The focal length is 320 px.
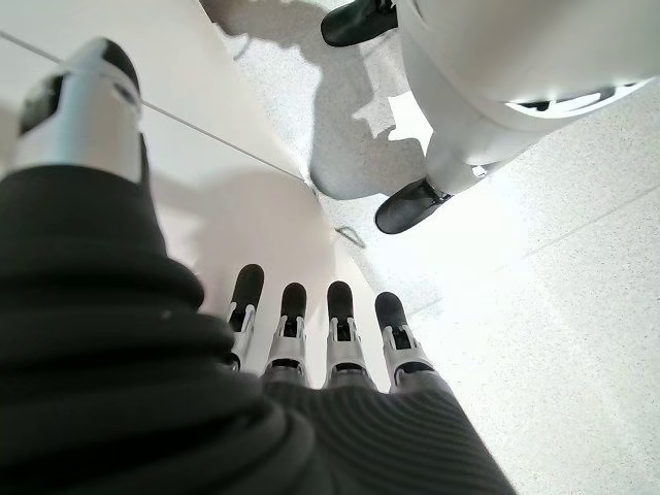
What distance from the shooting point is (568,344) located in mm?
535

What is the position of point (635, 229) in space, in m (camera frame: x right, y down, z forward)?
(0.512, 0.001, 0.521)

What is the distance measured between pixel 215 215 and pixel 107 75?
11.2 cm

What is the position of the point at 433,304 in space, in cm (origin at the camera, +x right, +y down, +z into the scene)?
(21.9, 13.2, 56.9)

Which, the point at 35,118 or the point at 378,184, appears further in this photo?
the point at 378,184

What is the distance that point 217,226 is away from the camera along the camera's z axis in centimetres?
18.2

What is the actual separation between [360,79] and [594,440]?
0.703 m

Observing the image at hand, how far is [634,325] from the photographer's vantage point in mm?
520

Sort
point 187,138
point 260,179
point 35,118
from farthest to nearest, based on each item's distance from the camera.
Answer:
point 260,179
point 187,138
point 35,118

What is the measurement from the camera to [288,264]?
0.249 meters

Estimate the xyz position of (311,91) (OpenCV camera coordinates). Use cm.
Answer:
(0.8, -25.9, 61.5)

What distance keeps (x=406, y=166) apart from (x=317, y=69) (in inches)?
9.75

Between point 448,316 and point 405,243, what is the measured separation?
14.1 cm

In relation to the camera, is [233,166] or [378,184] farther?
[378,184]

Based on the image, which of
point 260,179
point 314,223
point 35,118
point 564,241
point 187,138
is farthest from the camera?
point 564,241

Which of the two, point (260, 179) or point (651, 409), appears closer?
point (260, 179)

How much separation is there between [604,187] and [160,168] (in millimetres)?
656

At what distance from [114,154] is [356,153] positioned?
558mm

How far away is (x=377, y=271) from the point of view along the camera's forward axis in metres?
0.587

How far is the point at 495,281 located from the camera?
0.555 meters

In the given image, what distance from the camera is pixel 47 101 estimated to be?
0.223 ft

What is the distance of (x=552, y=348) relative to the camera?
21.21 inches

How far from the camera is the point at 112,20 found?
212 mm
